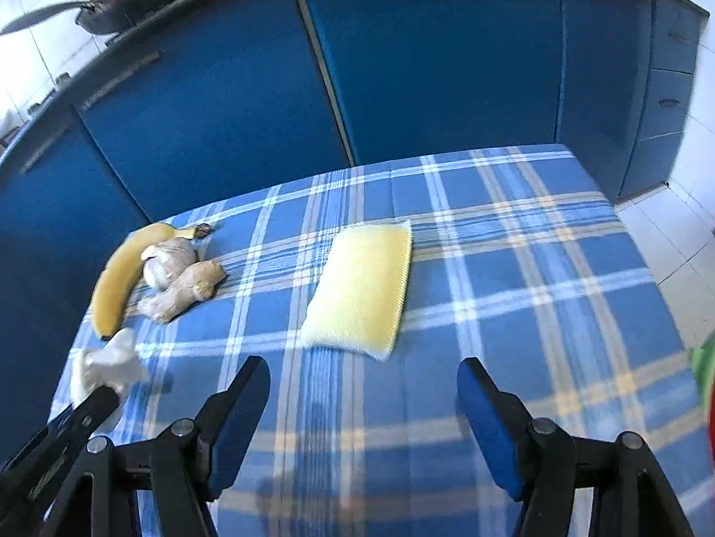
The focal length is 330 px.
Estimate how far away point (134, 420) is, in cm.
18.3
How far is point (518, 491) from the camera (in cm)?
6.1
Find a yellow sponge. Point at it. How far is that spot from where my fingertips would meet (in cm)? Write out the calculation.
Where the fingertips would meet: pixel (368, 366), depth ≈ 12.9 cm
Yellow sponge: pixel (360, 287), depth ≈ 18.7 cm
Forward = object depth - fingertip depth = 18.7 - 12.9 = 5.8 cm
Right of the fingertips ≈ -0.4 cm
Down from the fingertips ≈ -3.1 cm
Distance = sqrt(forward^2 + right^2 + down^2) = sqrt(5.8^2 + (-0.4)^2 + (-3.1)^2) = 6.6 cm
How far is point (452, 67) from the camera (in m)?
0.44
